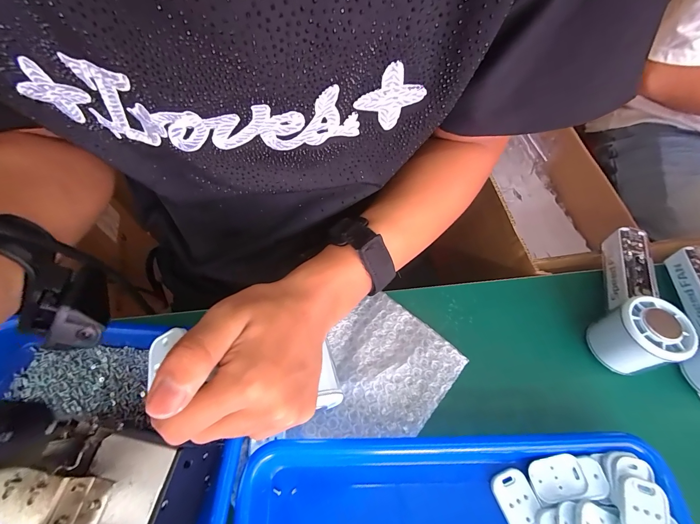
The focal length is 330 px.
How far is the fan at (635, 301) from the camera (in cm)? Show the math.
Edges: (632, 227), (632, 374)
Real size ~ 14.5 cm
Size in the image = 374 - 227 = 147 px
Depth = focal length * real size / size in the image = 330 * 14.5 / 147 = 32.6 cm
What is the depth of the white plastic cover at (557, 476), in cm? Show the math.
Edges: (531, 484), (583, 472)
Real size ~ 4.3 cm
Size in the image = sqrt((583 - 531)**2 + (484 - 472)**2) = 53 px
Depth = focal length * real size / size in the image = 330 * 4.3 / 53 = 26.8 cm
